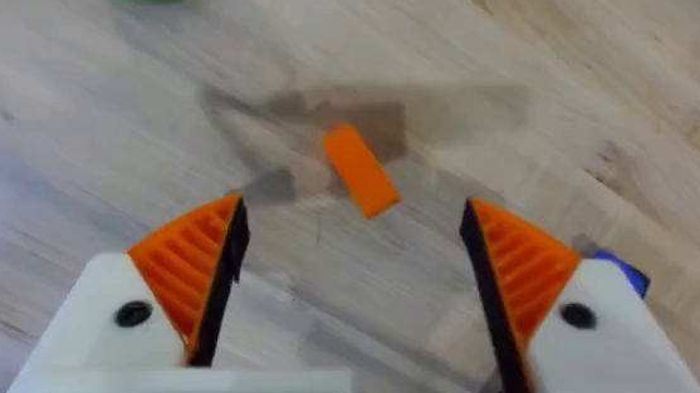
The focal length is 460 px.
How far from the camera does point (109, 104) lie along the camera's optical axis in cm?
28.5

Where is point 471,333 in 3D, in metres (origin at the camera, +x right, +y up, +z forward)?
(0.089, -0.101, 0.338)

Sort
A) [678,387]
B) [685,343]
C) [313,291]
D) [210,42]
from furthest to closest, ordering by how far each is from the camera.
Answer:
1. [685,343]
2. [313,291]
3. [210,42]
4. [678,387]

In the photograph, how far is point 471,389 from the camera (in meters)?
0.345

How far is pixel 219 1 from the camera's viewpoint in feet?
0.931

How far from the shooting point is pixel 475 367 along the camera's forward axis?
0.343 m

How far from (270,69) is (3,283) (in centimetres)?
21.9

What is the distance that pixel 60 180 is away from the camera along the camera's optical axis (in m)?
0.287

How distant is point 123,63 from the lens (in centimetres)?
28.2

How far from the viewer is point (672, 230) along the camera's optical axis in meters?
0.343

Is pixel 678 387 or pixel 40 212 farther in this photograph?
pixel 40 212

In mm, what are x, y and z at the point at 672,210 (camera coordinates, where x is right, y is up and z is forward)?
(240, -10, 341)

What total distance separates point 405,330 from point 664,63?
0.263 meters

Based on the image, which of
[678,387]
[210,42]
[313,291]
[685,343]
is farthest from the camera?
[685,343]

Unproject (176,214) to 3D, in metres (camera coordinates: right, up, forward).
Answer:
(-0.113, -0.011, 0.298)

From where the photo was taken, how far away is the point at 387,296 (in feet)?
1.067

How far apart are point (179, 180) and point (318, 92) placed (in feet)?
0.350

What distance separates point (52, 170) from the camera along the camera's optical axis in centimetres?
28.6

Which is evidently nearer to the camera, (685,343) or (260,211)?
(260,211)

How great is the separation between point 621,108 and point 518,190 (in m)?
0.093

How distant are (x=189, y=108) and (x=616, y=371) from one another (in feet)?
0.856

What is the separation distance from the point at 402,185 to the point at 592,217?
0.471 ft
